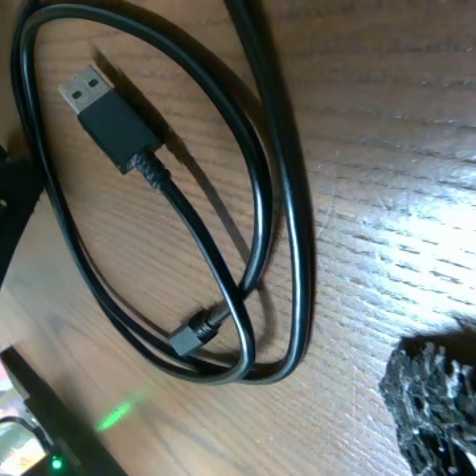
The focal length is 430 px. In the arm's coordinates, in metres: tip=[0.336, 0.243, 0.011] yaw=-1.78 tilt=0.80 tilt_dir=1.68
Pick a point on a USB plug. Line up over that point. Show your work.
USB plug: pixel (114, 124)
Spot straight below the gripper: (266, 319)
Error right in the image: about -0.052 m
Error up in the image: about 0.039 m
Image right, in the arm's axes = (cos(yaw), sin(yaw)) = (cos(-1.78), sin(-1.78)) = (-0.208, -0.978)
Image up, in the arm's axes = (-sin(yaw), cos(yaw)) = (0.978, -0.208)
Move = error right * image right + error up * image up = -0.052 * (-0.208, -0.978) + 0.039 * (0.978, -0.208) = (0.049, 0.043) m
Goal = tip + move = (0.336, 0.243) + (0.049, 0.043) = (0.385, 0.286) m
Length of the move = sqrt(0.049^2 + 0.043^2) = 0.065 m
Already lined up (within 0.02 m)? 0.065 >= 0.02, so no
